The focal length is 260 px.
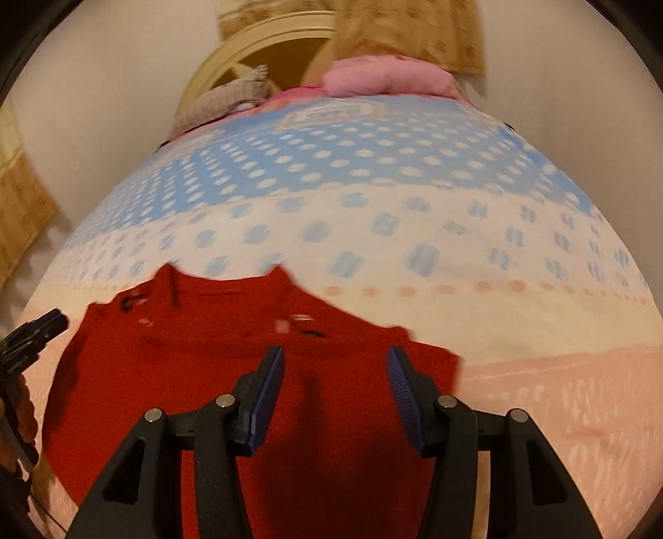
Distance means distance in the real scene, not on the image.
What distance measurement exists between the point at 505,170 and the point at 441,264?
0.868 feet

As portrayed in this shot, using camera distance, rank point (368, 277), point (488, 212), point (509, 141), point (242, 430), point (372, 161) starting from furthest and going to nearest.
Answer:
1. point (509, 141)
2. point (372, 161)
3. point (488, 212)
4. point (368, 277)
5. point (242, 430)

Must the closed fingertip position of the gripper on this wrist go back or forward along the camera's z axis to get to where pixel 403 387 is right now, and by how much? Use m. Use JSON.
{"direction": "back", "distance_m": 0.040}

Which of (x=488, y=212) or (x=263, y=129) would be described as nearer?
(x=488, y=212)

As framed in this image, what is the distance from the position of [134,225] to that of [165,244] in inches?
7.57

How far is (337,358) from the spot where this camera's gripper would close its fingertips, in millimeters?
39

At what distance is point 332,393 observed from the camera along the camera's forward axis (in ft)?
0.491

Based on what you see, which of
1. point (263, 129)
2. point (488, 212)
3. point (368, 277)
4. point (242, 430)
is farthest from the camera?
point (263, 129)

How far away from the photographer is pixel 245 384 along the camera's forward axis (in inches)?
3.37

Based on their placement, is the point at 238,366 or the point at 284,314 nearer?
the point at 238,366

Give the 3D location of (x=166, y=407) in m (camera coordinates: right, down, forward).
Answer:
(-0.132, 0.096, 0.152)

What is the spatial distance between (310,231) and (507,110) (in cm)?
170.2

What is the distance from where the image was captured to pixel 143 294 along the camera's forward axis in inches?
9.05

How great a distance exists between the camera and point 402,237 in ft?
0.758

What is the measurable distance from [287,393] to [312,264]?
0.397ft

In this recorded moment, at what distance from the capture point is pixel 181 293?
0.228 metres

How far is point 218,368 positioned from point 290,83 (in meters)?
1.578

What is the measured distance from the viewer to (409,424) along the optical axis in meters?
0.076

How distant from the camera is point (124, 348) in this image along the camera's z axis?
19.4cm

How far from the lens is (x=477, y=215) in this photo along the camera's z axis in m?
0.240

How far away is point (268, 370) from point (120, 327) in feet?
0.821

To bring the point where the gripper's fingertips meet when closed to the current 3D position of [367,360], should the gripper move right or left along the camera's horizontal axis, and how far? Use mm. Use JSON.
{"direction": "right", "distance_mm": 21}

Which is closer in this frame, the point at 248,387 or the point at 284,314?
the point at 248,387

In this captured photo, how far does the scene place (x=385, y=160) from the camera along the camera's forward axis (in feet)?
1.156

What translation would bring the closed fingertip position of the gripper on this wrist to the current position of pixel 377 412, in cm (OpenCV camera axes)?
(2.5, 3.8, 0.7)

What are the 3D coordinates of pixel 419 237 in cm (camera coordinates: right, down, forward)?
(8.1, -4.6, 22.8)

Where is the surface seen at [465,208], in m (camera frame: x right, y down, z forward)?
(0.147, -0.087, 0.249)
